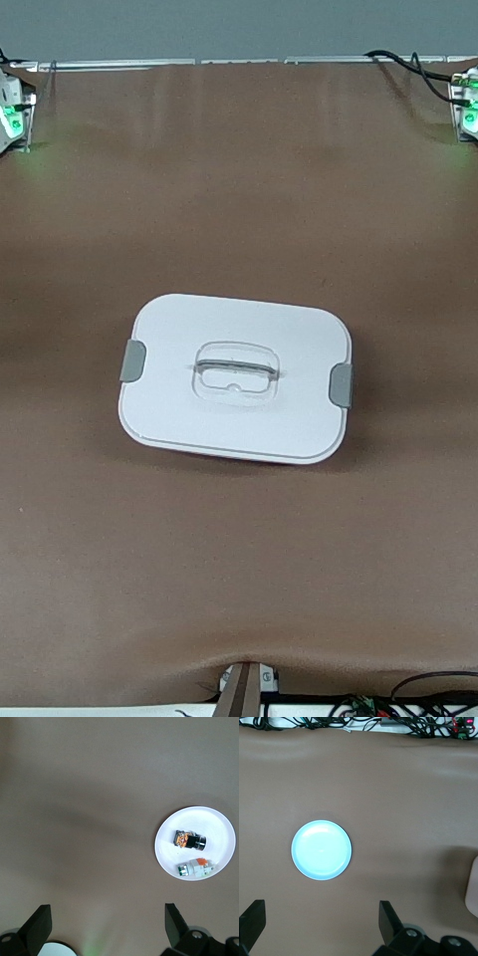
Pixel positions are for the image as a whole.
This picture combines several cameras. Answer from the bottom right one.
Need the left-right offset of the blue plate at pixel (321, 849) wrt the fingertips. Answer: Estimate: 31 mm to the left.
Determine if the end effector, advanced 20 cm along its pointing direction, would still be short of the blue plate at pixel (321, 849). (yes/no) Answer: Yes.
